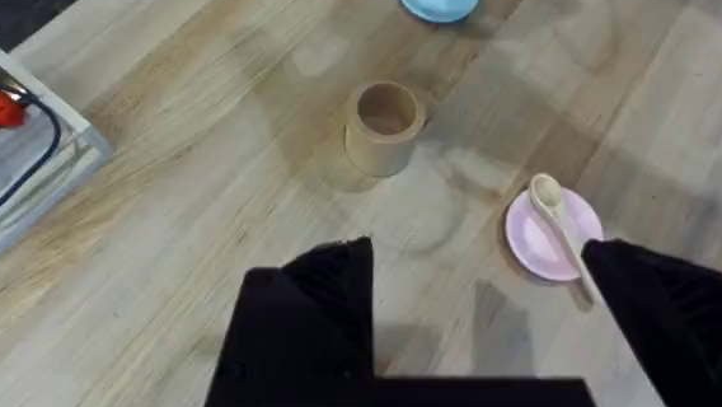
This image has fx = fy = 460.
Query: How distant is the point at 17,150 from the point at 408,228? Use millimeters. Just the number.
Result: 312
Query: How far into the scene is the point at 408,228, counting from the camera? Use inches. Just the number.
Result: 14.5
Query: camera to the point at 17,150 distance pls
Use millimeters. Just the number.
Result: 369
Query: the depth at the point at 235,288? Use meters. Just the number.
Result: 0.344
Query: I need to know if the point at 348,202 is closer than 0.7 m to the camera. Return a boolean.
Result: true
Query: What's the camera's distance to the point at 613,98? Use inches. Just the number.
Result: 16.8
